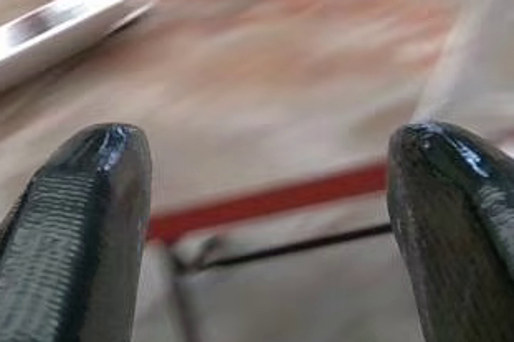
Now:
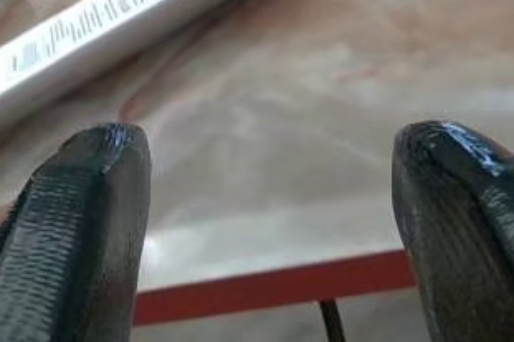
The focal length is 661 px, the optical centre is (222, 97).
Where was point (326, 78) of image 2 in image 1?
[147, 106]
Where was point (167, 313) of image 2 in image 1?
hidden
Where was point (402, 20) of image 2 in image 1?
[206, 67]
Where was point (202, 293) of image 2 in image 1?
hidden
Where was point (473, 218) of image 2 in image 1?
on the gripper
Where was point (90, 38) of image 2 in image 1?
out of view
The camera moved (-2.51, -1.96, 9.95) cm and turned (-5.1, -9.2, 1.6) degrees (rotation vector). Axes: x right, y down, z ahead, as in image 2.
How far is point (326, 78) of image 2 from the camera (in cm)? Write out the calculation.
Match in image 1: (147, 106)
Lens distortion: small
With the camera's turn undone = (147, 106) rotated by (5.1, 9.2, -1.6) degrees = (253, 48)
Parallax in x = 253 - 326 = -73 px
Pixels from centre = 253 - 222 = 31 px
Depth = (focal length * move right - pixels from centre * move ahead) / parallax = (661 * (-2.51) - 31 * 9.95) / (-73) = (-1659.11 - 308.45) / (-73) = -1967.56 / (-73) = 27.0 cm
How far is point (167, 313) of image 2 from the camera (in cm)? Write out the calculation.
Match in image 1: hidden, so can't triangulate
Estimated depth: about 22.2 cm
